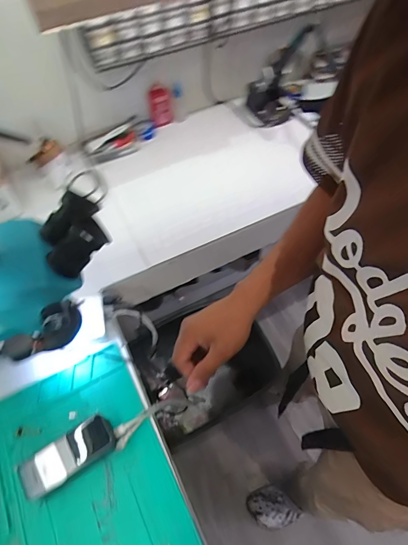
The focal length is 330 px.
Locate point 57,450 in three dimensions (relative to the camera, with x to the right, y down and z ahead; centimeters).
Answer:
(-21.1, 25.5, 47.6)

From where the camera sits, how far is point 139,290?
0.741 meters

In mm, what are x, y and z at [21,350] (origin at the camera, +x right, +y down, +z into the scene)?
(-267, 114, 483)

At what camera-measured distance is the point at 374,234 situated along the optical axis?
25.0 centimetres

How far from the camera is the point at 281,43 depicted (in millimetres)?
943

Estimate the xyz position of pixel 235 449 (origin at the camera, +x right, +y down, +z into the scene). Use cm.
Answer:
(11.7, 65.9, 123.6)

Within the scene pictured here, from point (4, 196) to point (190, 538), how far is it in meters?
0.737

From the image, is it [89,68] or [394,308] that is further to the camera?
[89,68]

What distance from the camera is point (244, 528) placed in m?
1.094

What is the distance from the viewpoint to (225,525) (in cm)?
108.9

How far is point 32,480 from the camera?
453 millimetres

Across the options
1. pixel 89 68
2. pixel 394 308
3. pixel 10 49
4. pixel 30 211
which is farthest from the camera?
pixel 30 211

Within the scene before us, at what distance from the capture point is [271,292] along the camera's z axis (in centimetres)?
44.2

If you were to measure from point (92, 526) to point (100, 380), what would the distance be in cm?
20.3

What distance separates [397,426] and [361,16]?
47.21 inches

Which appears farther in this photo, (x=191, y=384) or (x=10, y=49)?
(x=10, y=49)

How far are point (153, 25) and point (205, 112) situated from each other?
1.161 feet

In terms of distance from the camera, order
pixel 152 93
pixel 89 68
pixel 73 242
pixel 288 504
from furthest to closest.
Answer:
1. pixel 288 504
2. pixel 152 93
3. pixel 89 68
4. pixel 73 242

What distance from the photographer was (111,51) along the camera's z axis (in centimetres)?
69.2

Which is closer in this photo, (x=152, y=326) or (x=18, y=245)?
(x=18, y=245)

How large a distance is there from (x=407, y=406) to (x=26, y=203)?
82.3cm

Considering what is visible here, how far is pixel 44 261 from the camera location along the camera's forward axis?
406mm

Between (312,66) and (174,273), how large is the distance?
0.846m
